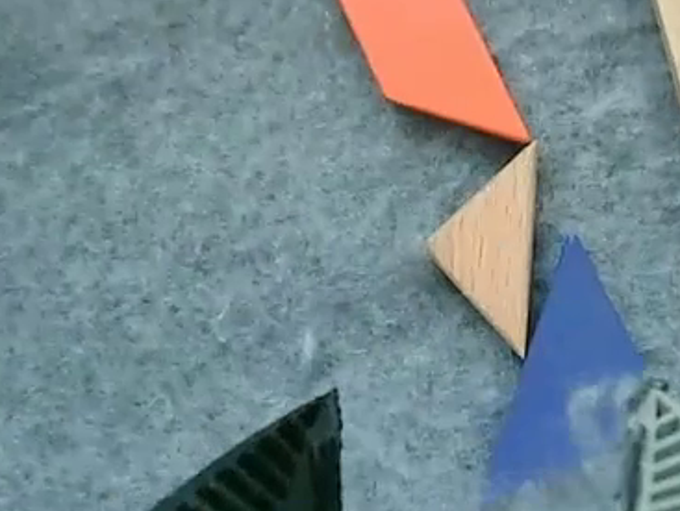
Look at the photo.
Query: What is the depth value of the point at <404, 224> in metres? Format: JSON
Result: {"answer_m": 0.202}
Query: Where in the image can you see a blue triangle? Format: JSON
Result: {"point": [562, 354]}
